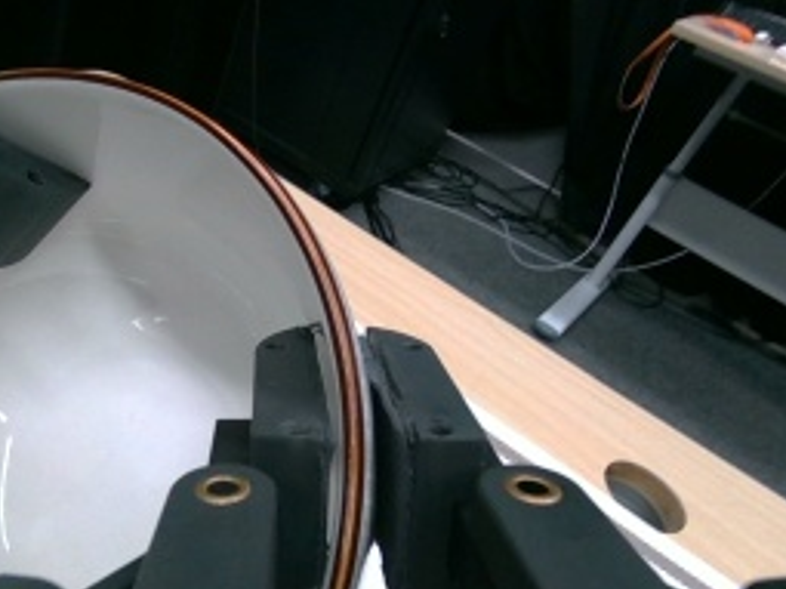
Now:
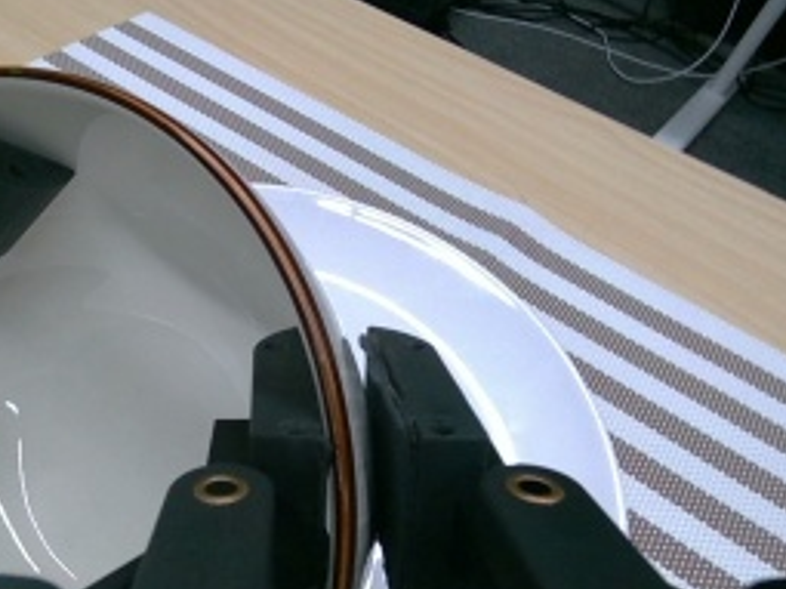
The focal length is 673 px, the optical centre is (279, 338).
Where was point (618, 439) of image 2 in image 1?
hidden
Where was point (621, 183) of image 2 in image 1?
[497, 359]
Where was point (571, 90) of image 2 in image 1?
[476, 267]
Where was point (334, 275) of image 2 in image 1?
hidden
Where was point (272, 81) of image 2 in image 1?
hidden
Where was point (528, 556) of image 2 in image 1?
on the gripper
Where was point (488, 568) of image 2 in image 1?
on the gripper
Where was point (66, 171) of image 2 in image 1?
moved
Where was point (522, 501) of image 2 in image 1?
on the gripper
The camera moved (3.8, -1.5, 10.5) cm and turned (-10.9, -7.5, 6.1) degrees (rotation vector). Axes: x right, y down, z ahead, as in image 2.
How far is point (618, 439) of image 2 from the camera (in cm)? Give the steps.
Match in image 1: hidden, so can't triangulate
Depth ~ 21.9 cm
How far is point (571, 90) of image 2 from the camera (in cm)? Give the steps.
Match in image 1: (476, 267)
Lens distortion: small
Corrected for the turn = (476, 267) rotated by (10.9, 7.5, -6.1) degrees = (570, 98)
Disparity in y = 98 - 90 = 8 px, too small to triangulate
Depth ~ 159.3 cm
